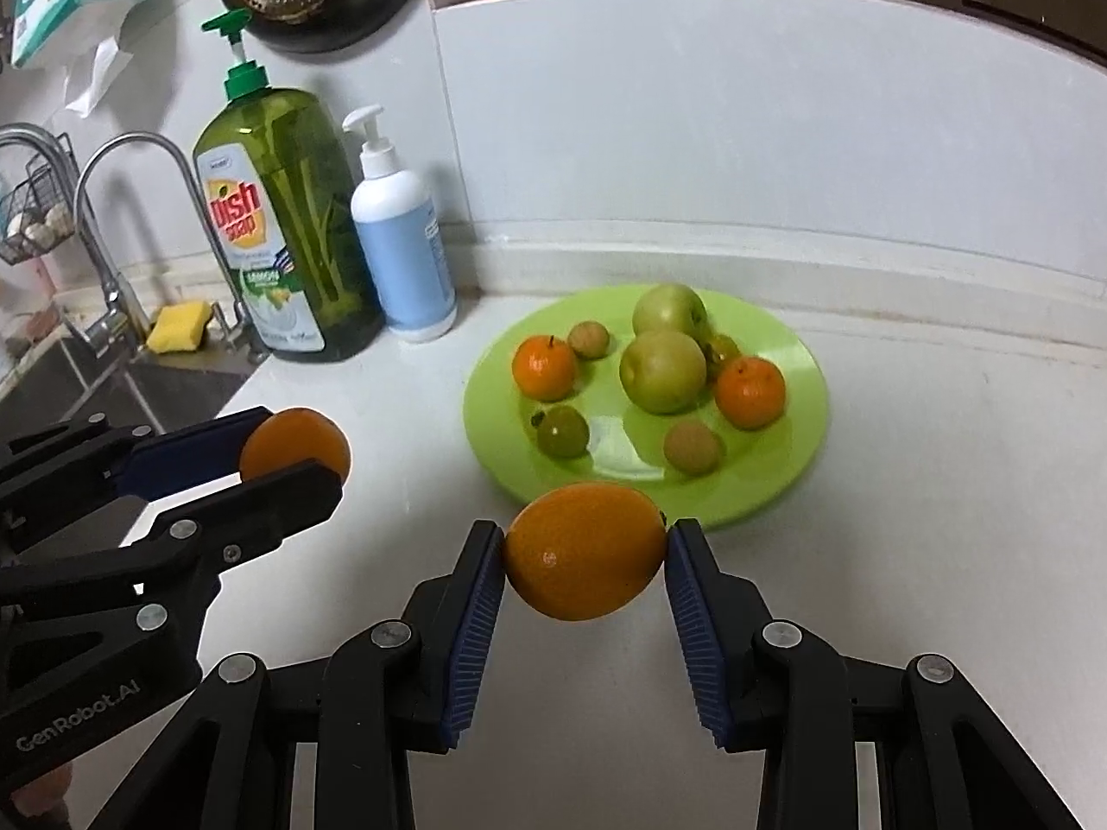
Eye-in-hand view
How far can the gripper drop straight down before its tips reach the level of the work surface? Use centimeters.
~11.5 centimeters
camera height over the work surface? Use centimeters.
~22.7 centimeters
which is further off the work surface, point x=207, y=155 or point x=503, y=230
Point x=207, y=155
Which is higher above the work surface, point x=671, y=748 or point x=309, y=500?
Point x=309, y=500
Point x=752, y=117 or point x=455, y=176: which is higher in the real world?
Point x=752, y=117
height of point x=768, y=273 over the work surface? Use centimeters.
~3.0 centimeters
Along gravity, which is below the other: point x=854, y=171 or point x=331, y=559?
Point x=331, y=559
